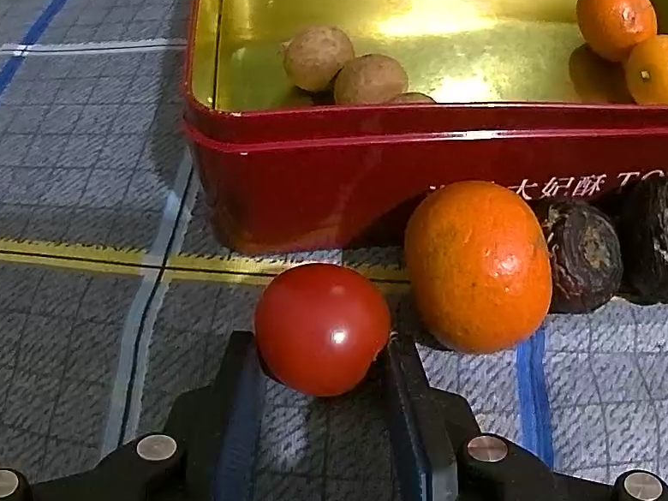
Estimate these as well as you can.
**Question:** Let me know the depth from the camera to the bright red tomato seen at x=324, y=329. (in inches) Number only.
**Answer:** 4.3

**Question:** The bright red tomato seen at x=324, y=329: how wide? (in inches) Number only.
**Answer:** 1.1

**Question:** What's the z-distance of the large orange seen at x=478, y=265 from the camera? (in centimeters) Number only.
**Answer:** 10.7

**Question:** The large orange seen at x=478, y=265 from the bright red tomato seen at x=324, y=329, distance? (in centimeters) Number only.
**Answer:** 3.5

